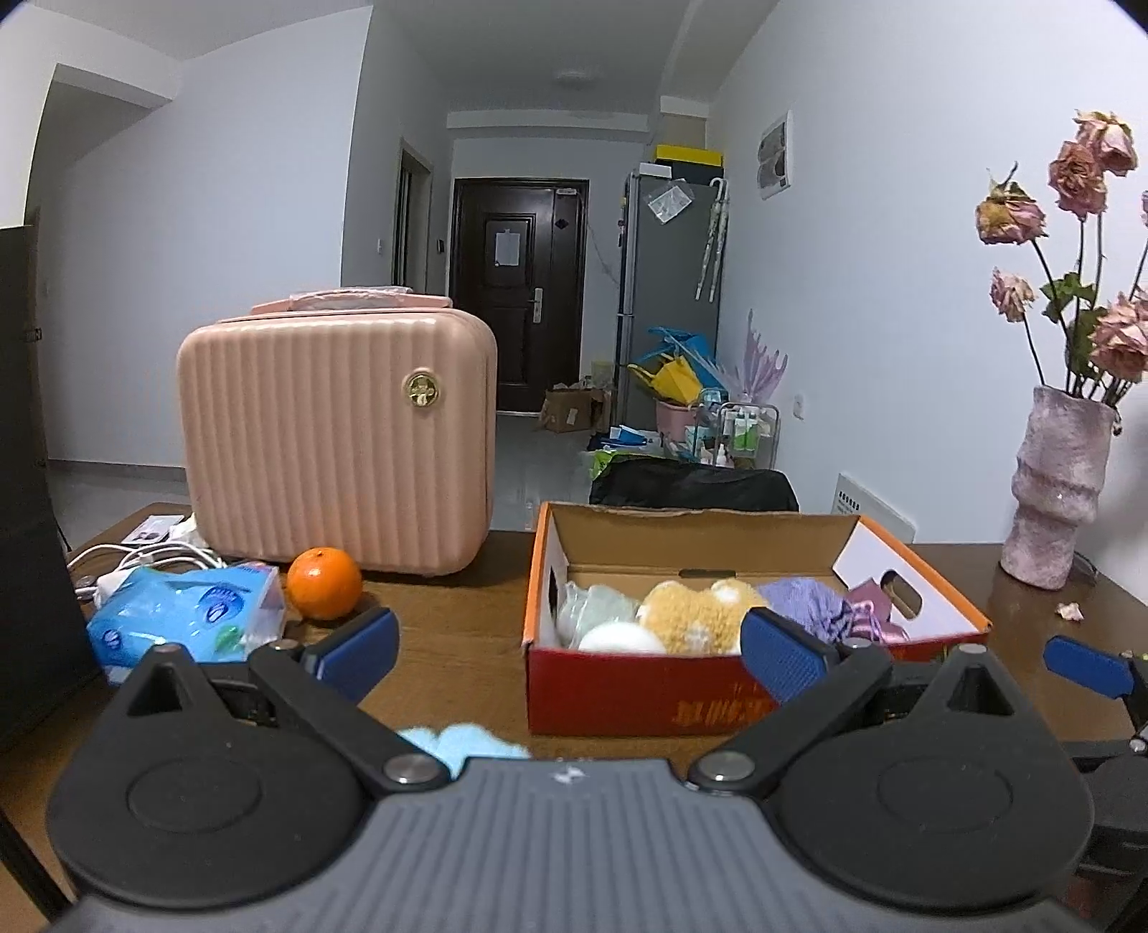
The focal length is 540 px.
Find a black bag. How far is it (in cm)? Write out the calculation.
Pixel: (631, 481)
Endpoints: (595, 480), (791, 488)
Size in the image = sqrt((791 - 595)**2 + (488 - 480)**2) = 196 px
Actual size ~ 46.5 cm
Distance from the camera = focal length * actual size / size in the image = 540 * 46.5 / 196 = 128.1 cm
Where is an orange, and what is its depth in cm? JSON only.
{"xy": [324, 578], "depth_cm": 38.3}
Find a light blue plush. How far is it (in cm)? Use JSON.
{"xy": [464, 740], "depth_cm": 25.3}
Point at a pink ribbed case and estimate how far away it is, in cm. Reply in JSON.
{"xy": [308, 442], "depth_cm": 41.7}
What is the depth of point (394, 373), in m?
0.40
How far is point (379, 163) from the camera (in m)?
2.55
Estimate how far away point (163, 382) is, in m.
2.45
